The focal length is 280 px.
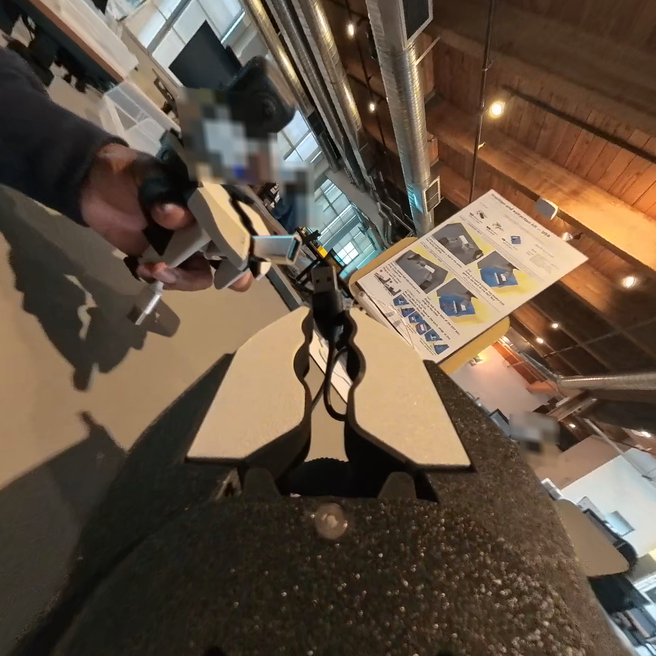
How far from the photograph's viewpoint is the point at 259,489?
2.25 inches

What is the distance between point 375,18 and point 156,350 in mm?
3605

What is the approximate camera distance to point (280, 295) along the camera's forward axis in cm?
72.3

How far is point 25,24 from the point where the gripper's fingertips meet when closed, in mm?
2357

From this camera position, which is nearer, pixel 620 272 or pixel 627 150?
pixel 627 150

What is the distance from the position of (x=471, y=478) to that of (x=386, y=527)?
25mm

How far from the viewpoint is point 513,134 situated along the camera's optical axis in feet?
10.791

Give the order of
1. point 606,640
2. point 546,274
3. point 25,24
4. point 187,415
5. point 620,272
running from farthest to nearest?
point 620,272 > point 25,24 > point 546,274 > point 187,415 > point 606,640

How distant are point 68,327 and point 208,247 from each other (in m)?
0.115

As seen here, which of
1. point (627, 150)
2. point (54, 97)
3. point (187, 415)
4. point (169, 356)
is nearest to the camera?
point (187, 415)

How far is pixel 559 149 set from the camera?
9.698 feet

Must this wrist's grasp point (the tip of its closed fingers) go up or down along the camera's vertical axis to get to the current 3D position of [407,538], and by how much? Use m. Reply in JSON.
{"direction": "down", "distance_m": 0.045}

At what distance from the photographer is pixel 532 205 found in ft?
12.705

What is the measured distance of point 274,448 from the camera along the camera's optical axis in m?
0.067

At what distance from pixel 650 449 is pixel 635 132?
5199 millimetres

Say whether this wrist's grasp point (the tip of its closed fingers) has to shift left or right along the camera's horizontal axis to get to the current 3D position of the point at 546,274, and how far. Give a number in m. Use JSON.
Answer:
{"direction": "right", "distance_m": 0.488}

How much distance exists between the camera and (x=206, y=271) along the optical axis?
9.52 inches

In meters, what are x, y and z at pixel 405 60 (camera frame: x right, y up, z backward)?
(0.755, 2.593, -2.673)

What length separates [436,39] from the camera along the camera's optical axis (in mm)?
2707

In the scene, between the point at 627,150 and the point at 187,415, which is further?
the point at 627,150

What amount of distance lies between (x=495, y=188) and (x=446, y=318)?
478.2cm

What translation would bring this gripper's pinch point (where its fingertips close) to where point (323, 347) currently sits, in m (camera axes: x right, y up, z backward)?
(-0.011, -0.056, -0.529)

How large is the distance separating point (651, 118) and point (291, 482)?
3.070 m

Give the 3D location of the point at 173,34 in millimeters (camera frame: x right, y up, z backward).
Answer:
(-2786, 5297, -4971)

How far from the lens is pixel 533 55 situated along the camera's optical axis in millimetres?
2184

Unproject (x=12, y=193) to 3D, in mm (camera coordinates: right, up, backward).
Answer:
(-275, 117, -240)

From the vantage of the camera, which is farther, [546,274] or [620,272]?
[620,272]
